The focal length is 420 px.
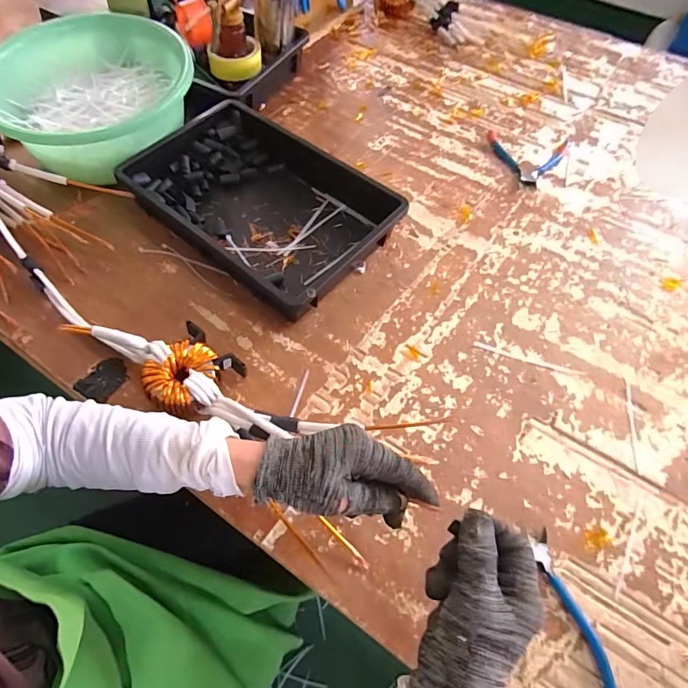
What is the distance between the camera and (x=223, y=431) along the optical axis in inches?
13.32

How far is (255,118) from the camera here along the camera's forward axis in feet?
2.32

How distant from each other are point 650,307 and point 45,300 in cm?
82.8

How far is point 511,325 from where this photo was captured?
0.60 meters

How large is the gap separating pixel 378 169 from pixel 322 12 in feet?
1.55

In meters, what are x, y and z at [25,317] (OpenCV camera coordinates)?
(-0.433, -0.035, 0.529)

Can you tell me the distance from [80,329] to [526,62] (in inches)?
38.82

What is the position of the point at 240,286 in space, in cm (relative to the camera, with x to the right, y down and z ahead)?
(-15.1, -7.8, 59.4)

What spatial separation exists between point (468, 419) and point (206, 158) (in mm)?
561

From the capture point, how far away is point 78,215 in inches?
23.95

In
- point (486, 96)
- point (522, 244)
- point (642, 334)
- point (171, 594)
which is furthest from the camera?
point (486, 96)

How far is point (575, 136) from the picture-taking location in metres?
0.83

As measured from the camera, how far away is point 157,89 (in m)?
0.67

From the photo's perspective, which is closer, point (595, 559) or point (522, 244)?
point (595, 559)

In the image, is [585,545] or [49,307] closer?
[585,545]

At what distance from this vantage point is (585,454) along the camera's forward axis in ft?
1.68

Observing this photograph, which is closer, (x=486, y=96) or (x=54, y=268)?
(x=54, y=268)

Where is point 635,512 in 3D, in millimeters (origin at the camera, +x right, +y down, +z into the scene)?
(312, 187, 482)

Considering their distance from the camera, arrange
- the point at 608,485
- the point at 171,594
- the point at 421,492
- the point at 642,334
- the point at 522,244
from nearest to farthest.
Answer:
the point at 421,492
the point at 171,594
the point at 608,485
the point at 642,334
the point at 522,244

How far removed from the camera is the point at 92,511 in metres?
0.54

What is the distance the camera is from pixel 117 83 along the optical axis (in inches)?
27.14

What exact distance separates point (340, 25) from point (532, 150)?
510 mm

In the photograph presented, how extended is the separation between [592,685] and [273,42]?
40.91 inches
